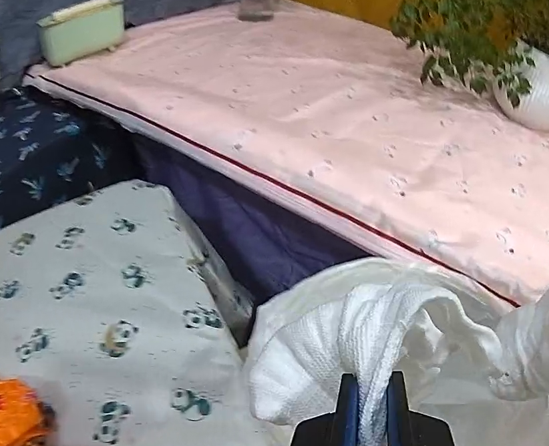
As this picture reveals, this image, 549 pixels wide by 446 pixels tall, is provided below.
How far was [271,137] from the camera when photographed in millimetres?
470

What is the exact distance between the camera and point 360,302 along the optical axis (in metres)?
0.13

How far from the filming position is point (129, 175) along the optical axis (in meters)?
0.85

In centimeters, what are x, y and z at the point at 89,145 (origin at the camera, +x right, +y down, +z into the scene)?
(-37.0, -15.8, 74.7)

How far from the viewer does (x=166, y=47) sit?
0.83 metres

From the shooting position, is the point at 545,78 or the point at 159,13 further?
the point at 159,13

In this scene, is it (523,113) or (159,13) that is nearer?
(523,113)

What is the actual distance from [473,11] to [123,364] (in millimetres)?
610

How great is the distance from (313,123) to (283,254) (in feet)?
0.98

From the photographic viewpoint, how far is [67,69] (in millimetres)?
748

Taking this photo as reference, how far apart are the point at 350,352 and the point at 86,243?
0.37 m

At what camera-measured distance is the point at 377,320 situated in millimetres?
125

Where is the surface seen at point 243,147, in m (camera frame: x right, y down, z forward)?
(-0.037, -0.086, 0.468)

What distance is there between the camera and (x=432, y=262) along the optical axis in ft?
1.18

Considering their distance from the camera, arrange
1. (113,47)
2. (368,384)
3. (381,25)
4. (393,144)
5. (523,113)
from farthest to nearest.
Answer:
1. (381,25)
2. (113,47)
3. (523,113)
4. (393,144)
5. (368,384)

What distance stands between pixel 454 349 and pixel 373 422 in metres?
0.06

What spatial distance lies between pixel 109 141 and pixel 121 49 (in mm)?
231

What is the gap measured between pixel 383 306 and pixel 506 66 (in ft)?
1.93

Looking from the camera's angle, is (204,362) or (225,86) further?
(225,86)

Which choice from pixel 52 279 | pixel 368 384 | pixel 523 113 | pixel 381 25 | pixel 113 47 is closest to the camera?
pixel 368 384

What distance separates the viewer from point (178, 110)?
538 millimetres

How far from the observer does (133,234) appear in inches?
16.58

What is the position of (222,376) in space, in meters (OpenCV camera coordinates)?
(-0.043, 0.113, 0.295)
